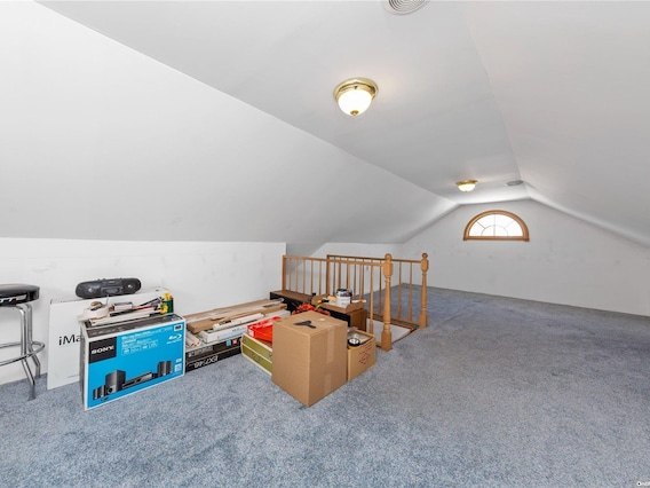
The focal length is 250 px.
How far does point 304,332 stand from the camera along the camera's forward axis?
1827mm

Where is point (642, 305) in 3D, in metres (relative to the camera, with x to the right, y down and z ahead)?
(5.59, 1.09, 4.73)

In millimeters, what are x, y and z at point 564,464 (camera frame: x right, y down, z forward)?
(1320, 1225, 1455)

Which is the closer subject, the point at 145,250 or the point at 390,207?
the point at 145,250

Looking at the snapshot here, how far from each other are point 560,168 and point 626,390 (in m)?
2.00

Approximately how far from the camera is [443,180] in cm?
399

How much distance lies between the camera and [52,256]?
6.76 ft

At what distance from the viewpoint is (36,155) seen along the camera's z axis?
1.49 m

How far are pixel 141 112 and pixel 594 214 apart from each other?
553cm

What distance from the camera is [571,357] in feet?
9.27

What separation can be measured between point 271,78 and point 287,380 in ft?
7.18

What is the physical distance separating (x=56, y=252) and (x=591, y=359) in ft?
17.8

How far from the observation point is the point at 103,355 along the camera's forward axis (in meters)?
1.69

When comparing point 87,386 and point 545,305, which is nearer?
point 87,386

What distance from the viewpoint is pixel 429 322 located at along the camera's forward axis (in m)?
3.90

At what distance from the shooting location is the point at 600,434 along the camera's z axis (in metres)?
1.70

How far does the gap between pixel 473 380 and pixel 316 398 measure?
1447 millimetres

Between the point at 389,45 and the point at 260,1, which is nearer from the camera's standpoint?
the point at 260,1

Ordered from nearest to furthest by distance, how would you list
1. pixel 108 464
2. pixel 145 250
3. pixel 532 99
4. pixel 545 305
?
pixel 108 464 < pixel 532 99 < pixel 145 250 < pixel 545 305

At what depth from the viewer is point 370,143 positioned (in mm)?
2652

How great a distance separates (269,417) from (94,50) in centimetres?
240

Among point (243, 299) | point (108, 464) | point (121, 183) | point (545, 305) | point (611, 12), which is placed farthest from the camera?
point (545, 305)

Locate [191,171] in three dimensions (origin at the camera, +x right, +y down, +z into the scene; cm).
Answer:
(-119, -64, 210)
